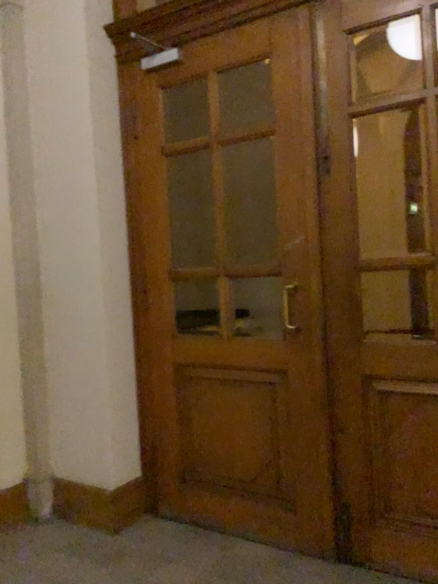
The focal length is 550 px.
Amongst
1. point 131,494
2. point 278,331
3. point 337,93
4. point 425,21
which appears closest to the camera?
point 425,21

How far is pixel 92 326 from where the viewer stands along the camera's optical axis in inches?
124

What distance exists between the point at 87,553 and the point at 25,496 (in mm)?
655

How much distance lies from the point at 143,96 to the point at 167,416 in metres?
1.87

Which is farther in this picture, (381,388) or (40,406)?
(40,406)

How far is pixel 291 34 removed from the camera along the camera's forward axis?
261cm

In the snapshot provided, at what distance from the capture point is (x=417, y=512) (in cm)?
248

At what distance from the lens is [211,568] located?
2.66m

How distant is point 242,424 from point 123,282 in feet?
3.51

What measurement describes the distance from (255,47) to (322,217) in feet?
3.10

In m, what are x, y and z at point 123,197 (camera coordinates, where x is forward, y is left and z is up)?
(3.24, 0.56, 0.56)

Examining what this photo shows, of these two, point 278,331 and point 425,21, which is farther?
point 278,331

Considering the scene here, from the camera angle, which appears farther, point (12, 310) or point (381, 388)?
point (12, 310)

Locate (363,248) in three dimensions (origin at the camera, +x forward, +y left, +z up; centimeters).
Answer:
(253, -66, 20)

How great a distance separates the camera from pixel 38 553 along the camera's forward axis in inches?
113

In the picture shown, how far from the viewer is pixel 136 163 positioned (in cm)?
324

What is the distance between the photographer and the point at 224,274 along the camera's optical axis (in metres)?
2.86

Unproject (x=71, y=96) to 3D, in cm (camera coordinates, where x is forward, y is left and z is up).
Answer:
(308, 83, 110)

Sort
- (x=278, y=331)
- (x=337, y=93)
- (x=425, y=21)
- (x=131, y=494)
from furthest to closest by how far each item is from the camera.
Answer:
1. (x=131, y=494)
2. (x=278, y=331)
3. (x=337, y=93)
4. (x=425, y=21)

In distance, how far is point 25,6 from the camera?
318 centimetres

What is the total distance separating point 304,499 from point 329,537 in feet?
0.66

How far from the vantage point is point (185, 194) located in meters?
3.09

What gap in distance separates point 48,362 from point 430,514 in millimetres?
2206
